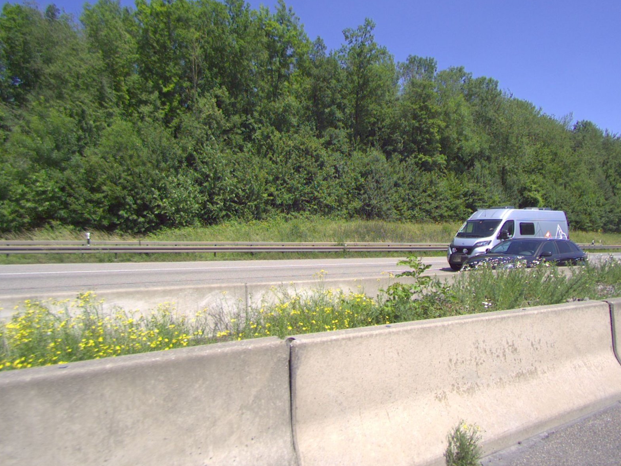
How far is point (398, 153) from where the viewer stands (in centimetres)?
4156

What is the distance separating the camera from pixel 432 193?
39171 mm

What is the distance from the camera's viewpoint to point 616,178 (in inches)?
2668

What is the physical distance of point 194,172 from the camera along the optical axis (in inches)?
1106

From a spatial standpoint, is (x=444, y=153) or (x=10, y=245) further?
(x=444, y=153)

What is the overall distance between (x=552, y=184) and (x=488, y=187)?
15726mm

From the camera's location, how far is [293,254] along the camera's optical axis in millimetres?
22421

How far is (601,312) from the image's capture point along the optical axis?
3.78 m

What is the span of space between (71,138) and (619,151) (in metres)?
94.0

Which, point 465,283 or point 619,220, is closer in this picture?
point 465,283

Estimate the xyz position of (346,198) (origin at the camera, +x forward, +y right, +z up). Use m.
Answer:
(34.58, 3.25, 2.91)

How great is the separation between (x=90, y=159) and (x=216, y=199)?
819 centimetres

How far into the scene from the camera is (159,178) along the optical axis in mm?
24671

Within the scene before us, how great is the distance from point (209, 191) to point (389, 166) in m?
16.7

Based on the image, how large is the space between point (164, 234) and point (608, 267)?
69.2 feet

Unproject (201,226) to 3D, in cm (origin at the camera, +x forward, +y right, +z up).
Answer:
(2496, -694, 37)

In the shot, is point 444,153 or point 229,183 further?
point 444,153

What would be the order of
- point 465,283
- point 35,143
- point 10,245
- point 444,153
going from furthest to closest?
point 444,153 → point 35,143 → point 10,245 → point 465,283

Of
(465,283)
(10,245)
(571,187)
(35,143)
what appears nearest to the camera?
(465,283)

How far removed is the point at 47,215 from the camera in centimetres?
2347

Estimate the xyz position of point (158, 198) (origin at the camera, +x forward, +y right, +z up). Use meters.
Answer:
(24.58, -9.51, 2.07)

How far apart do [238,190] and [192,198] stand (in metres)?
3.86

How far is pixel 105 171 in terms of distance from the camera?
2459 cm
